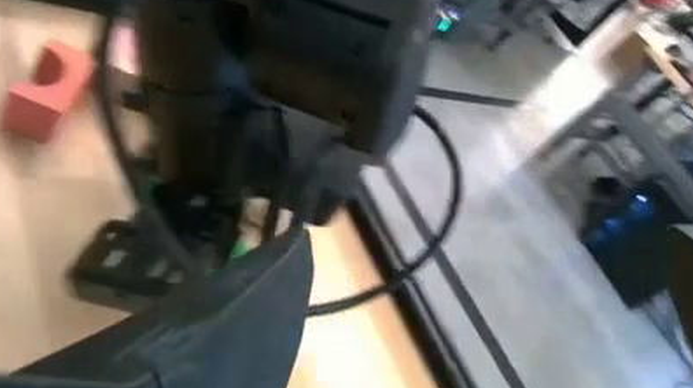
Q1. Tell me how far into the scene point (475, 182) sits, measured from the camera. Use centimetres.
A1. 244.0 cm.

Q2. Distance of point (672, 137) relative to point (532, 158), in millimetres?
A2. 726 mm.

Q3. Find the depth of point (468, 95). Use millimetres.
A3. 2957 mm.

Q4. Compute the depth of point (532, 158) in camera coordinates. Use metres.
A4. 2.948 m.

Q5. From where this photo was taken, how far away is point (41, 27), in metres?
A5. 0.434 m.

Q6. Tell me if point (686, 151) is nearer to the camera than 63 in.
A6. No.

